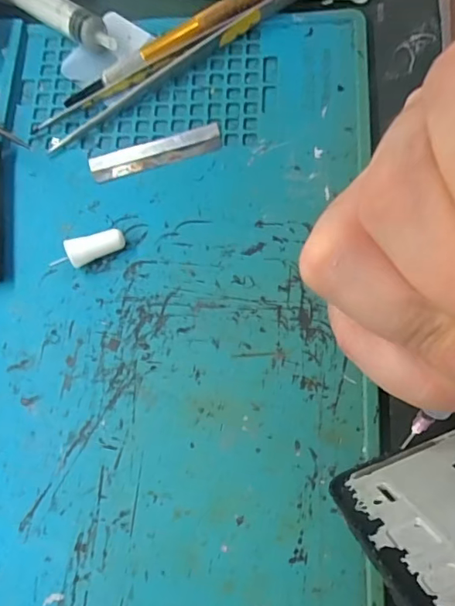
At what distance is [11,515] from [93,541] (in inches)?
1.29

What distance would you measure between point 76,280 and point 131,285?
23 mm

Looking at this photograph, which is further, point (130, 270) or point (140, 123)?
point (140, 123)

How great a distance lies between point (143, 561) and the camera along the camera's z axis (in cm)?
16.1

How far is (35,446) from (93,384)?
3.1 cm

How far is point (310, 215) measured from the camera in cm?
20.6

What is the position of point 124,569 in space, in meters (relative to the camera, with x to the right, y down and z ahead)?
(-0.036, 0.095, 0.160)

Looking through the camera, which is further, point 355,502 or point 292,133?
point 292,133

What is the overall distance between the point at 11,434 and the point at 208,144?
0.144 metres

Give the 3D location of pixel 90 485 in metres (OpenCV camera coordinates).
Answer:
(-0.050, 0.069, 0.173)

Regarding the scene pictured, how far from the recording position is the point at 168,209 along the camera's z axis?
0.707ft

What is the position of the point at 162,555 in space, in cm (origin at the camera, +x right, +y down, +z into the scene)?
(-2.3, 9.0, 16.1)

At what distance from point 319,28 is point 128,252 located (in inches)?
5.33

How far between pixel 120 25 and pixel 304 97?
0.312 feet

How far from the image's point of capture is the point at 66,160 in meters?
0.231

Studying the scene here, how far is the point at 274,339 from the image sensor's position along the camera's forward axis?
18.8cm

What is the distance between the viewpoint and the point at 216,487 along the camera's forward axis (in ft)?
0.552

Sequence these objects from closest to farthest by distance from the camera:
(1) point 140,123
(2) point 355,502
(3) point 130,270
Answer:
(2) point 355,502, (3) point 130,270, (1) point 140,123

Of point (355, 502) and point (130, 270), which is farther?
point (130, 270)

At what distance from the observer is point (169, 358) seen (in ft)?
0.622

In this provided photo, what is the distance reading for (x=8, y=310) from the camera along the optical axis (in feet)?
0.672

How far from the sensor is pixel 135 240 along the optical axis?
21.1 cm

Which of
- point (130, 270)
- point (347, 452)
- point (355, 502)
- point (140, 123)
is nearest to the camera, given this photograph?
point (355, 502)
